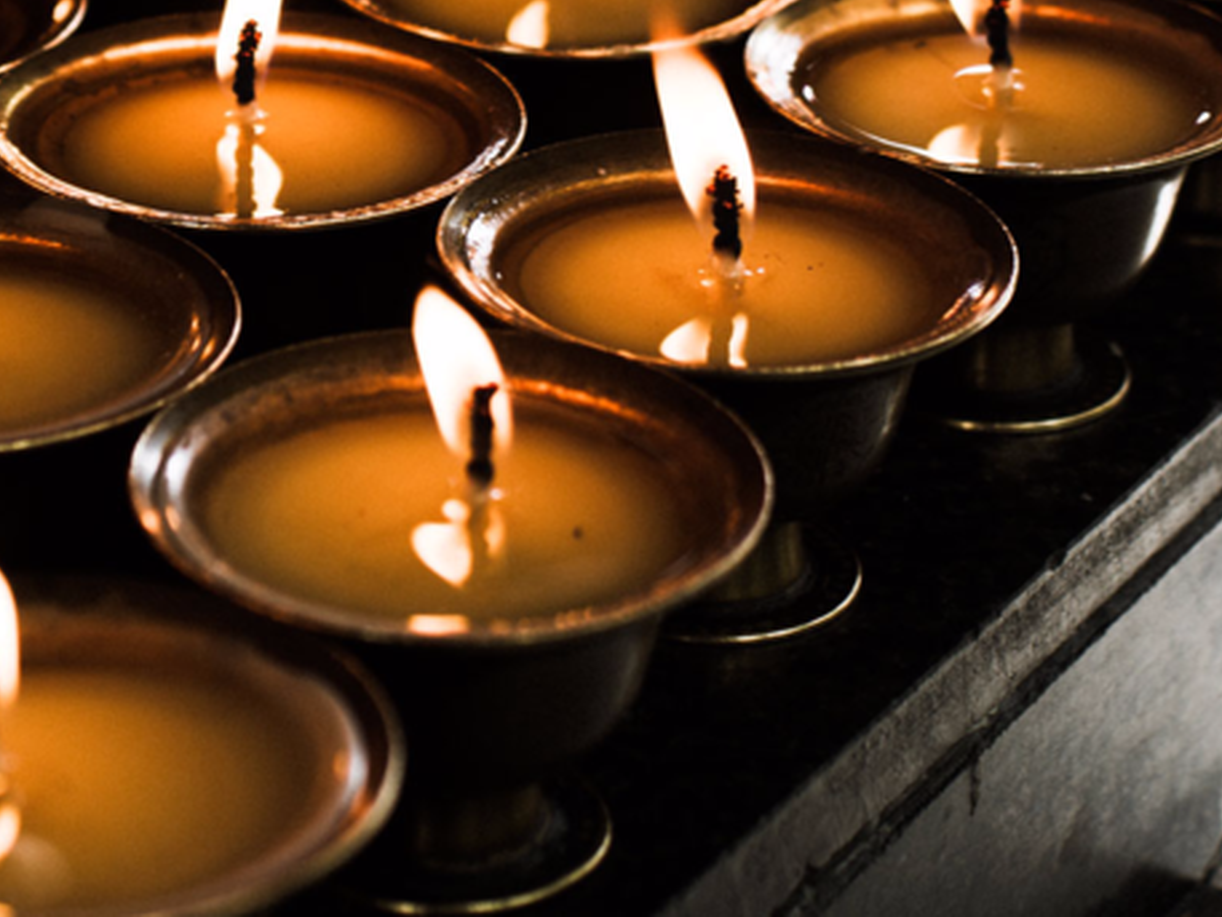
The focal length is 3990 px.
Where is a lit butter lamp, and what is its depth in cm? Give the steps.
Position in the image: (463, 560)
Opposite edges: (298, 346), (608, 838)
Apparent size = √((608 - 298)² + (838 - 346)²) = 582 px
Real size ≈ 6.7 cm
Depth = focal length · real size / apparent size = 3990 · 6.7 / 582 = 45.9 cm
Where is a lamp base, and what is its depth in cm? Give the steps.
Position in the image: (485, 851)
Opposite edges: (340, 883), (611, 822)
Apparent size = √((611 - 340)² + (883 - 822)²) = 278 px
Real size ≈ 3.2 cm
Depth = focal length · real size / apparent size = 3990 · 3.2 / 278 = 45.9 cm
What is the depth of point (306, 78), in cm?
56.7
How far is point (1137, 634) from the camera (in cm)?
55.2
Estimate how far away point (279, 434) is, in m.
0.477
